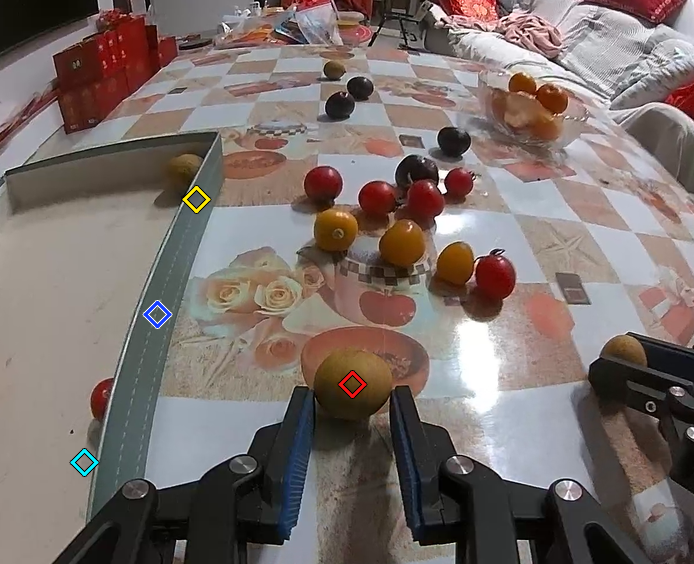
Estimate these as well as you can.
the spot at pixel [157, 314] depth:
12.2 centimeters
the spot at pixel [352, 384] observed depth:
10.8 centimeters
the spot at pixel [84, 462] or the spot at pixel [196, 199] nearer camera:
the spot at pixel [84, 462]
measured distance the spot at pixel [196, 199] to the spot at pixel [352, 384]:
12.2 centimeters
